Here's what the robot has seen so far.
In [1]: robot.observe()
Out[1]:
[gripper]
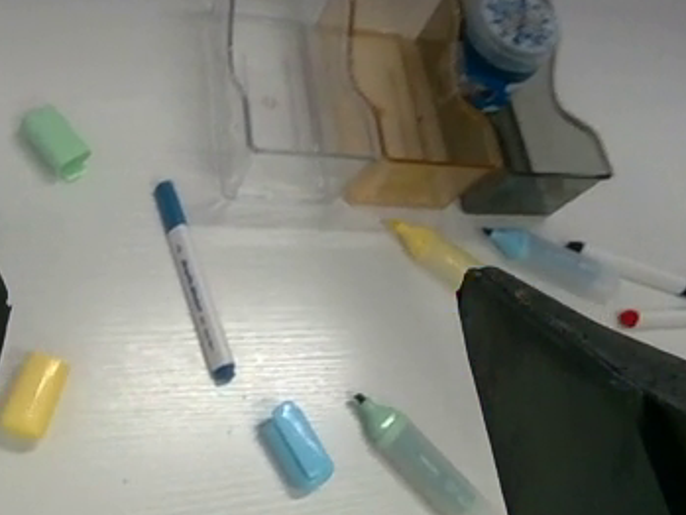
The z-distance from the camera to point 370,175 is 46.4cm.
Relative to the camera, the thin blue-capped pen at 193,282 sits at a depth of 43.3cm.
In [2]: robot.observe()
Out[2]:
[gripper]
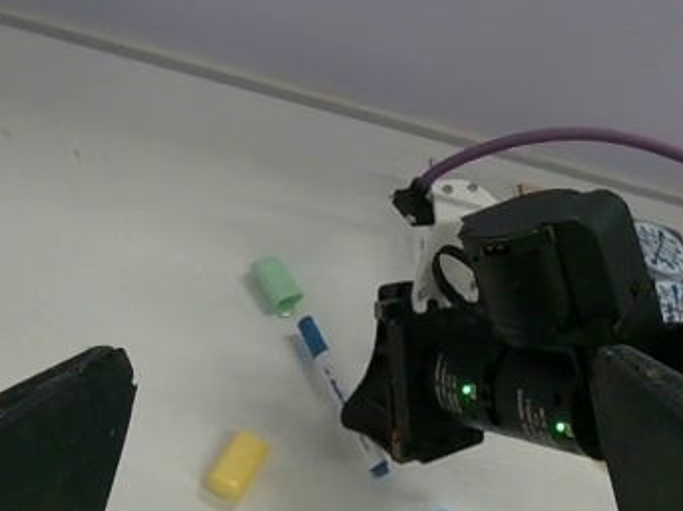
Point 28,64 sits 65.9cm from the camera.
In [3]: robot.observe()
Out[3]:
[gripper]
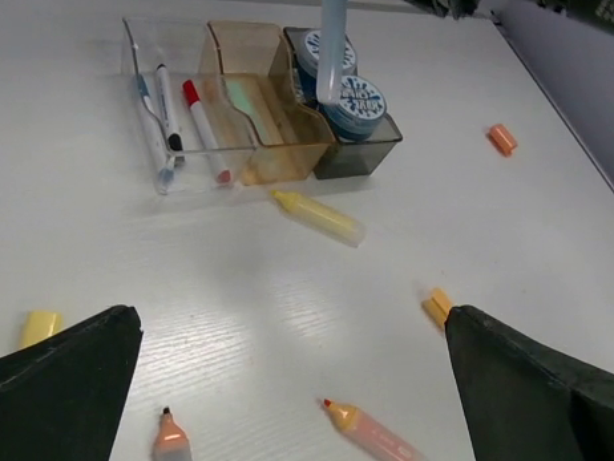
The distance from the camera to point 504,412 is 10.6cm.
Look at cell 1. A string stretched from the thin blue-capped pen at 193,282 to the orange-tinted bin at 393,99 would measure 21.4cm.
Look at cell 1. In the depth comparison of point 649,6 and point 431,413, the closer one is point 431,413.
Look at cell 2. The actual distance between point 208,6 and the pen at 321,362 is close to 36.6cm.
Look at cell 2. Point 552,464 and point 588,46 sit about 40.9cm from each other.
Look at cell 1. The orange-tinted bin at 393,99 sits 55.5cm from the camera.
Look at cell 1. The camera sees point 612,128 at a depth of 62.8cm.
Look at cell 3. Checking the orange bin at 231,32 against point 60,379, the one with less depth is point 60,379.
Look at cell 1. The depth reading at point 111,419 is 39.1cm.
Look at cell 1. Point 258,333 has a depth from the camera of 44.1cm.
